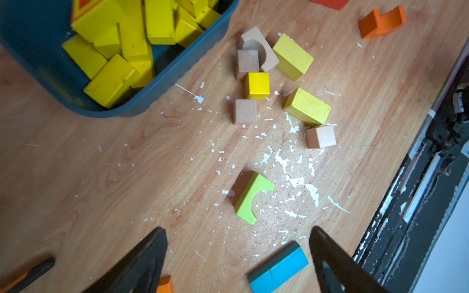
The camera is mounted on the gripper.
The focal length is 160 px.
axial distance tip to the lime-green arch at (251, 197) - 0.104 meters
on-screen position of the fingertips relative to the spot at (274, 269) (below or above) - above
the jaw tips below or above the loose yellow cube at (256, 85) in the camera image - below
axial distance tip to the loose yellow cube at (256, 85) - 0.178 meters
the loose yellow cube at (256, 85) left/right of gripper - right
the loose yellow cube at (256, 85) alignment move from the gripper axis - right by 0.028 meters; up by 0.050 meters
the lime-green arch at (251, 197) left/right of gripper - right
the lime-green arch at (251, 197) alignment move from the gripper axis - right by 0.020 meters; down by 0.076 meters
